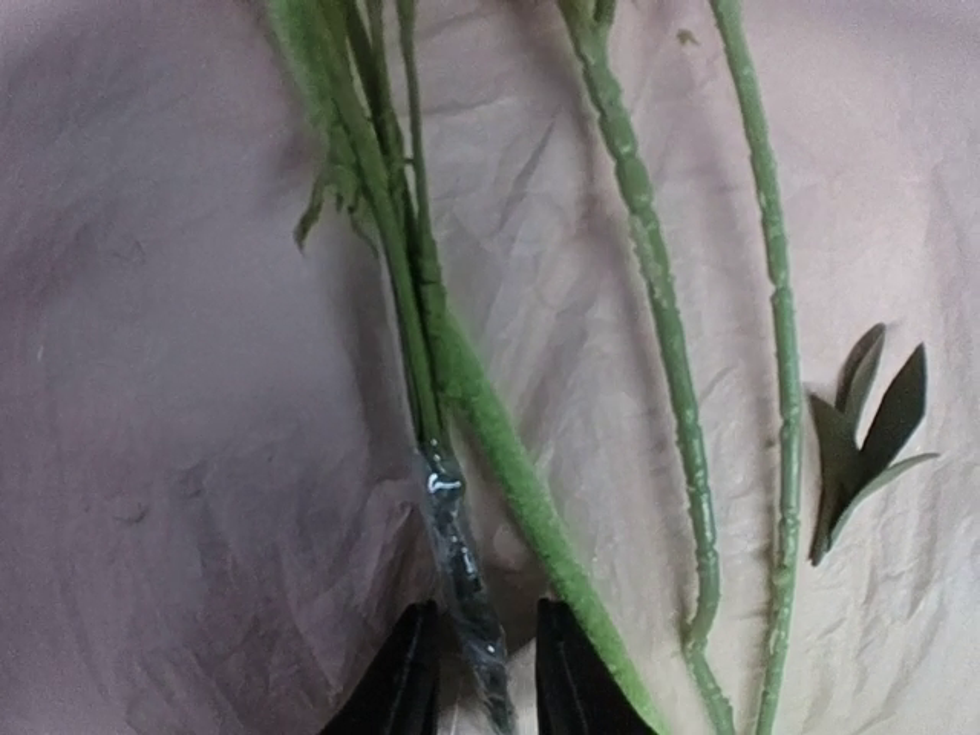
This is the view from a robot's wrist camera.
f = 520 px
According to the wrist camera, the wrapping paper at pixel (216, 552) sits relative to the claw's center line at 2 cm up.
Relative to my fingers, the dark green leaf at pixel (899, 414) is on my right.
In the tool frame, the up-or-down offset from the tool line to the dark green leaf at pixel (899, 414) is 3 cm up.
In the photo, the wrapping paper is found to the left of the gripper.
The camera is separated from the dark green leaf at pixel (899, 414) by 10 cm.
